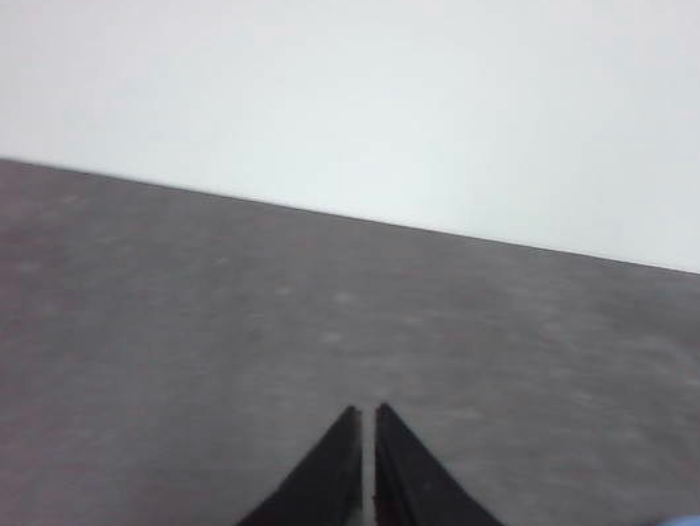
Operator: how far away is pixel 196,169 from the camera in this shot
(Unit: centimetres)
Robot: 76.2
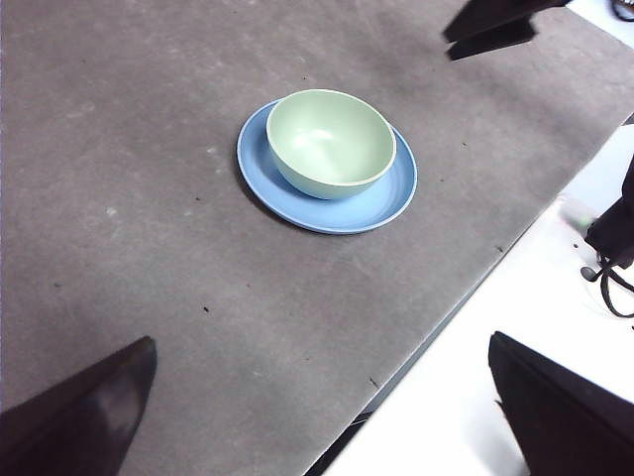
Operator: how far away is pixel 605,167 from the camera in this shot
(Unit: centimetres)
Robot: 62.0
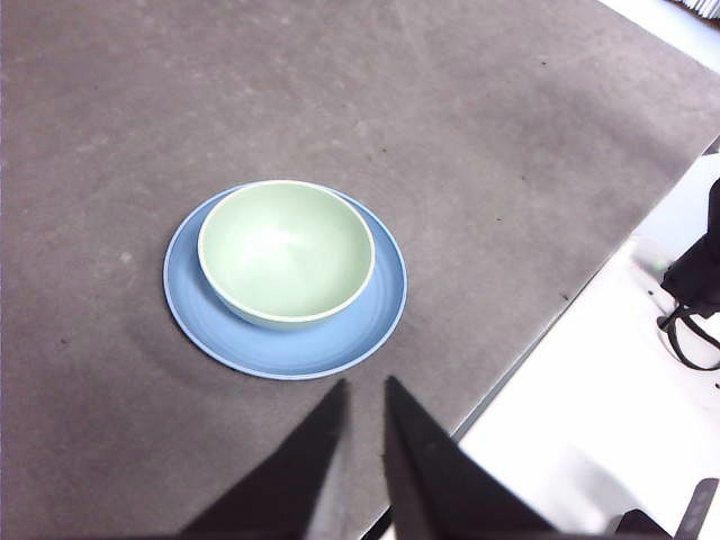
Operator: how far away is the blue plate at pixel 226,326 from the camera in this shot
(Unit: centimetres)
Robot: 40.7
